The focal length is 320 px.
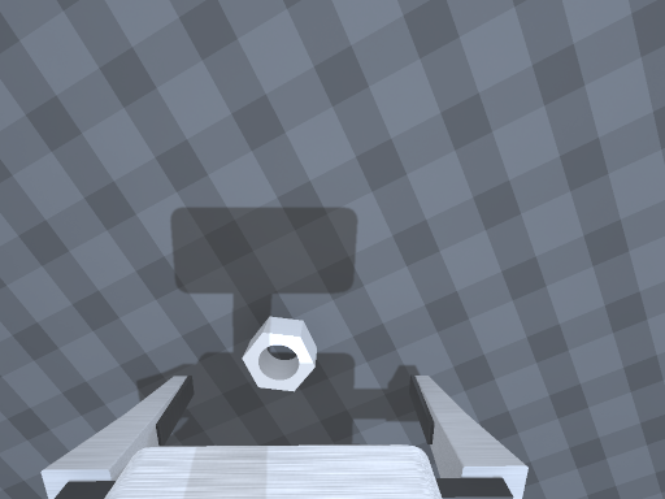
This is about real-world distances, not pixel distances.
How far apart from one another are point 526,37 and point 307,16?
2.95 inches

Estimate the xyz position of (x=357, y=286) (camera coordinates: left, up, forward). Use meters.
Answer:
(-0.011, -0.016, 0.133)

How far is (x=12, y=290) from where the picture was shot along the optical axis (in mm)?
136

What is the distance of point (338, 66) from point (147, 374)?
0.505 ft

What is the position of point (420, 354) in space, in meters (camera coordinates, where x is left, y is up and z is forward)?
(-0.039, -0.047, 0.142)

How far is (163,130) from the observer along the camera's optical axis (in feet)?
0.385

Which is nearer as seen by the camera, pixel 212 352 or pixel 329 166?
pixel 329 166

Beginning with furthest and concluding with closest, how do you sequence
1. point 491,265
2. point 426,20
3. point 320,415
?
point 320,415, point 491,265, point 426,20

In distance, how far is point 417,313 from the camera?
0.136 meters

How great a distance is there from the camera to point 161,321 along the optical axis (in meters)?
0.139

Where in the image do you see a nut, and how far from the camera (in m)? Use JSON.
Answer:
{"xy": [277, 368], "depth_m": 0.137}

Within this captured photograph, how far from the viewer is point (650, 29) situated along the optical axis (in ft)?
0.351

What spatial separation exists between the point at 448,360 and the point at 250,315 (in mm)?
91

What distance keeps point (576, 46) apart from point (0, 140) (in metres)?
0.210

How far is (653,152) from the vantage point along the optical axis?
0.118m

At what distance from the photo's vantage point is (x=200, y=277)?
0.436 ft

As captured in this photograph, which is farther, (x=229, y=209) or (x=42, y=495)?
(x=42, y=495)

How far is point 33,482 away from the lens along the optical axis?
16.5cm
